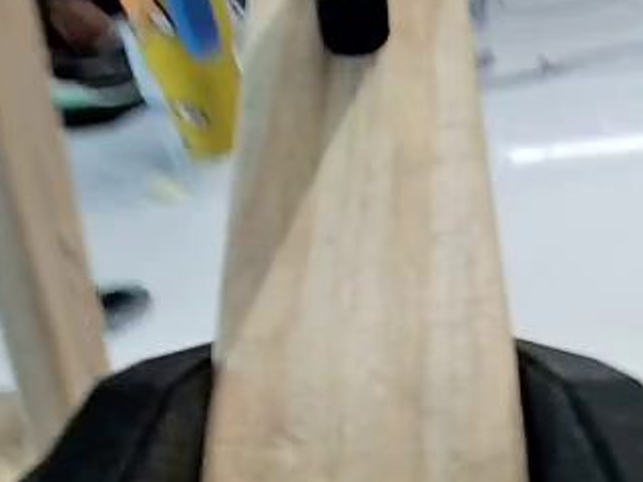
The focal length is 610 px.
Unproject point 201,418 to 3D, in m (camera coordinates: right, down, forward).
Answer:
(-0.016, 0.023, 0.078)

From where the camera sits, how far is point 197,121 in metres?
0.568

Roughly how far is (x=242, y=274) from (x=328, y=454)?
1.24 inches

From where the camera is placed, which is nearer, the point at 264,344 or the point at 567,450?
the point at 567,450

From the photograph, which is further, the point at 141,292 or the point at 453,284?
the point at 141,292

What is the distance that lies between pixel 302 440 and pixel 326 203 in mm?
37

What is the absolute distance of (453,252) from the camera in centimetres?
8.7

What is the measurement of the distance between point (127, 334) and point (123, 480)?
305mm

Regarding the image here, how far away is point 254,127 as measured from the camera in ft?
0.348

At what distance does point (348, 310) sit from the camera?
84mm

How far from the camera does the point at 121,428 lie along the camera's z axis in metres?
0.066

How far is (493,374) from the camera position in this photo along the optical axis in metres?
0.075

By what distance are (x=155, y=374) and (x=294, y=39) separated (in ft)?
0.210

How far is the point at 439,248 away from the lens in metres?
0.088

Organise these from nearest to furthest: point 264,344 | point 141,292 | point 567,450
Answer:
point 567,450, point 264,344, point 141,292

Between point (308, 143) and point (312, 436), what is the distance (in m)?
0.048

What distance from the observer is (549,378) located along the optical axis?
71 millimetres

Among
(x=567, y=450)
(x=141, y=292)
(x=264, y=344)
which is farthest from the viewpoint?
(x=141, y=292)

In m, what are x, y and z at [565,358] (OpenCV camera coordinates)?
(0.033, 0.016, 0.079)

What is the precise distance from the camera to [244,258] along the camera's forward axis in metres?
0.093

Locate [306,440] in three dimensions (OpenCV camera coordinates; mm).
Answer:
(-2, 25, 74)

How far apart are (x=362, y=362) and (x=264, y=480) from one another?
0.020 meters
